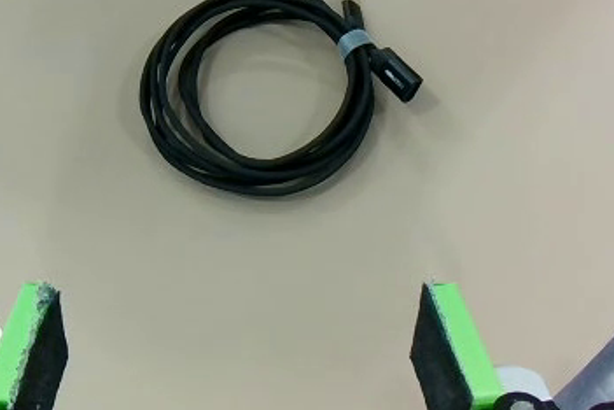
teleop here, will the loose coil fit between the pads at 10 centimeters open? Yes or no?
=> no
